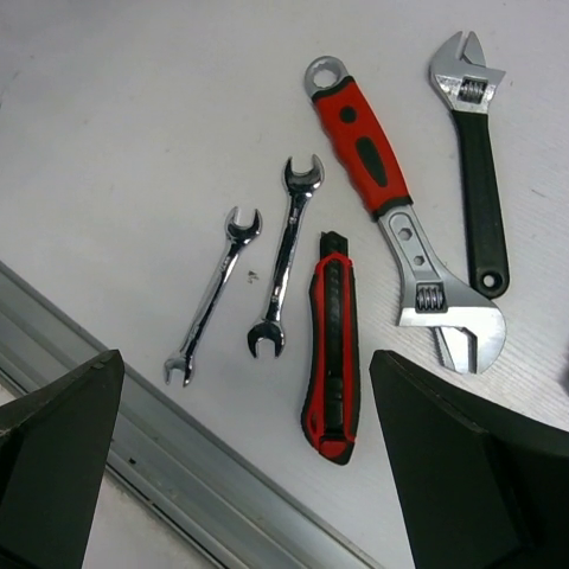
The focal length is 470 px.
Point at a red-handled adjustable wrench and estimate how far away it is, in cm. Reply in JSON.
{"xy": [467, 323], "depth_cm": 30.5}
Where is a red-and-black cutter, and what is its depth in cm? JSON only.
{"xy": [331, 408], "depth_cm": 31.6}
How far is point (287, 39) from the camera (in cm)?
36.9
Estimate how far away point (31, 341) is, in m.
0.405
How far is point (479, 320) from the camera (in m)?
0.303
